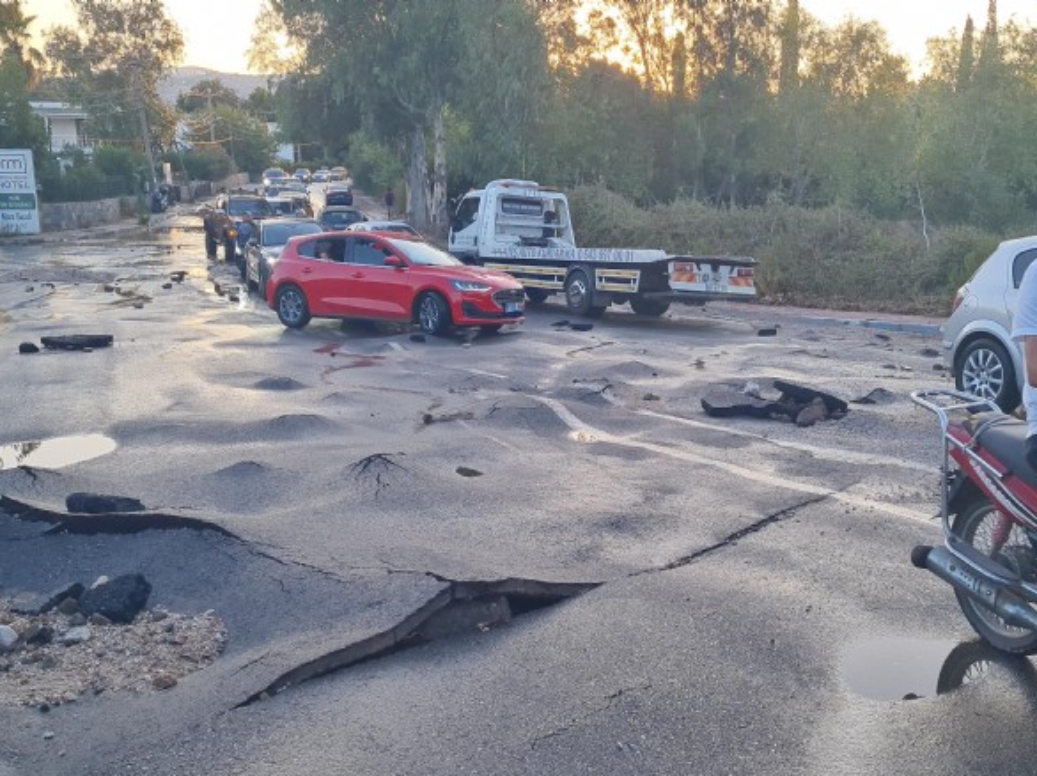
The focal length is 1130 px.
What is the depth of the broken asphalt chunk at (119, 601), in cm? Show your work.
Opposite edges: (78, 608), (152, 590)
Actual size ~ 39.9 cm
Size in pixels = sqrt((152 - 78)**2 + (608 - 590)**2) = 76 px
Depth = focal length * actual size / size in pixels = 1130 * 39.9 / 76 = 593.2 cm
